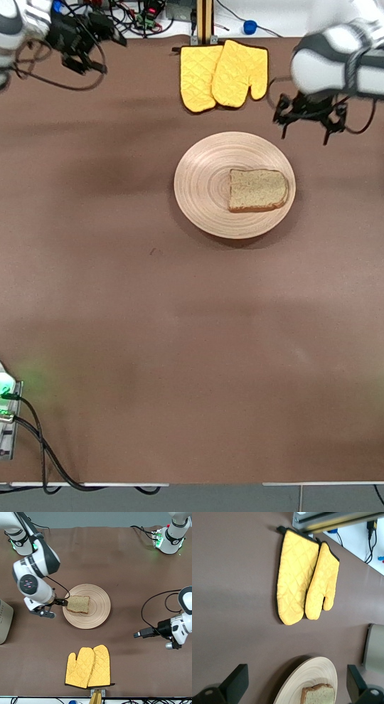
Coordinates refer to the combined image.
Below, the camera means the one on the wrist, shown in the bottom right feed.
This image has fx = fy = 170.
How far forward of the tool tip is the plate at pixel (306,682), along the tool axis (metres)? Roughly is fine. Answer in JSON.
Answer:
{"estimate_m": 0.33}
